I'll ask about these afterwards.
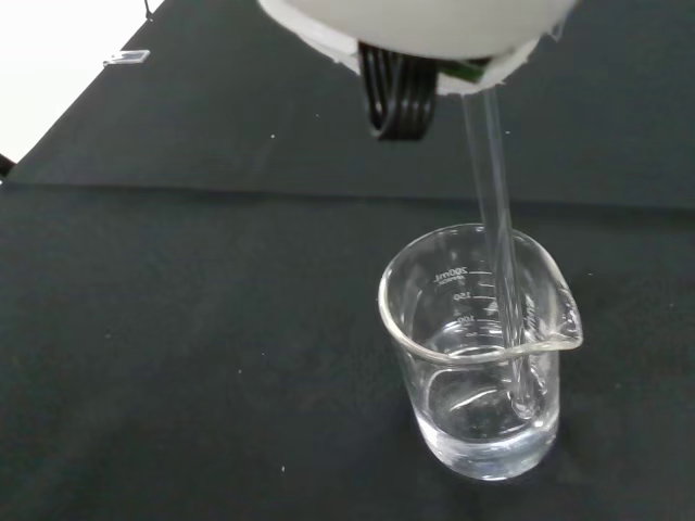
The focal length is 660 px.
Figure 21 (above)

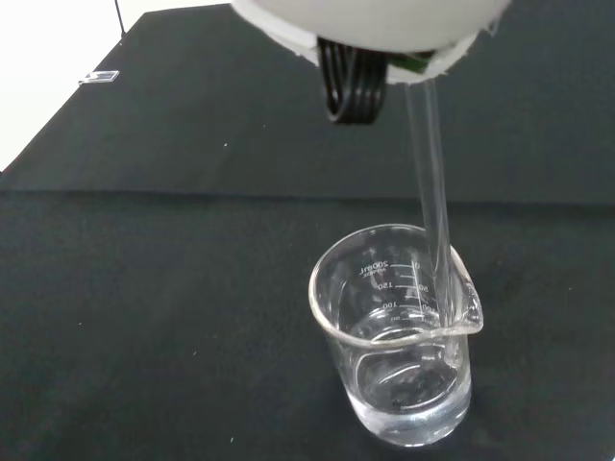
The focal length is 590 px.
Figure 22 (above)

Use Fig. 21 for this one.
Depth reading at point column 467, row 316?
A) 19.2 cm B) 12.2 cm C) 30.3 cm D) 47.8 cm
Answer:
C
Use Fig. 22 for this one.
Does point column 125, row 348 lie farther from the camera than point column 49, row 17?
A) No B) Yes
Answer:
A
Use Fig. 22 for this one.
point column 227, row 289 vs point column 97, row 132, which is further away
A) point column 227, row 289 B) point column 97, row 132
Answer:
B
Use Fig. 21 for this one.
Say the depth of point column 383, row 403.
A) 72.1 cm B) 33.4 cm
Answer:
B
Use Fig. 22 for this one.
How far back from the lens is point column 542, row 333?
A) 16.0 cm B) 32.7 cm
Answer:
B
